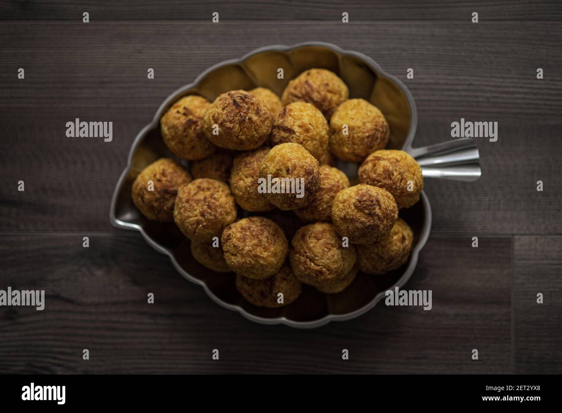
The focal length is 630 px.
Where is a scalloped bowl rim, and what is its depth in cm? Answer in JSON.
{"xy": [199, 282], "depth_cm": 41.9}
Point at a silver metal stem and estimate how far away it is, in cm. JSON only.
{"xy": [449, 160], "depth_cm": 43.1}
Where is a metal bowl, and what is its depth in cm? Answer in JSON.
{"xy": [267, 76], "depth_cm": 43.5}
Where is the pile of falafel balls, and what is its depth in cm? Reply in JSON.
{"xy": [282, 217], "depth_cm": 41.8}
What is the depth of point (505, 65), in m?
0.47
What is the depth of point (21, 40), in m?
0.47
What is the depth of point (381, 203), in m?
0.38
